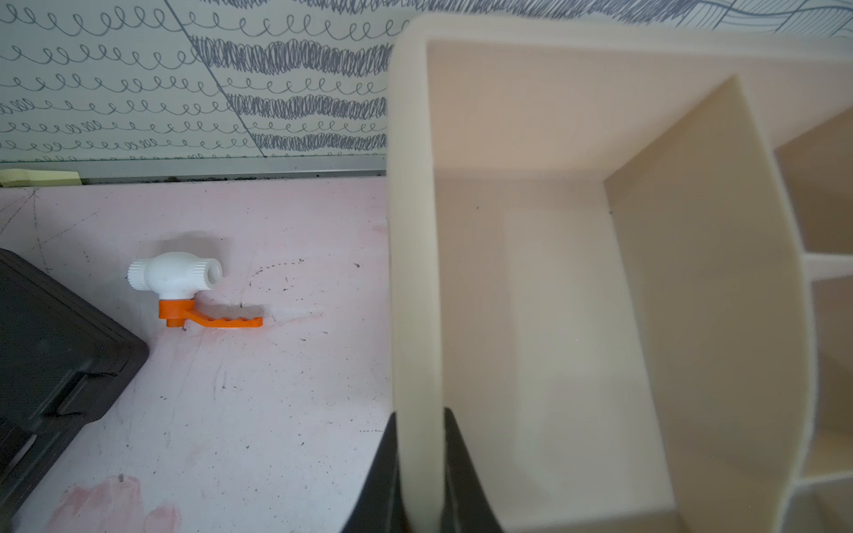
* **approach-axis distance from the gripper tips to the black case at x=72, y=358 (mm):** 114
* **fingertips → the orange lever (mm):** 302
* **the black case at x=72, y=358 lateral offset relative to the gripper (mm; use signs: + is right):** -273
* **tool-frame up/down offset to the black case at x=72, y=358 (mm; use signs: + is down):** 83
